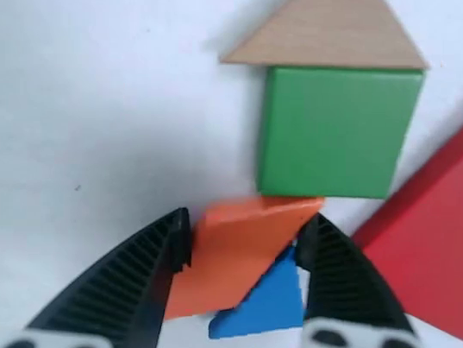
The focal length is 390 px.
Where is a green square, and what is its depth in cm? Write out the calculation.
Location: (335, 125)
Endpoints: (262, 130), (405, 134)
Size in the image = √((405 − 262)² + (134 − 130)²) = 143 px
Physical size ≈ 3.3 cm
Distance = focal length × physical size ÷ size in the image = 390 × 3.3 ÷ 143 = 9.0 cm
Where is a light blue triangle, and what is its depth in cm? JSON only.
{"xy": [272, 306], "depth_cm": 12.5}
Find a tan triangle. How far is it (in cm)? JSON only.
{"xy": [339, 22], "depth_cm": 8.1}
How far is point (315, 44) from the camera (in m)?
0.083
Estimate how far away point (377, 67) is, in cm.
8.5
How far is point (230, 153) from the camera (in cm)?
10.5
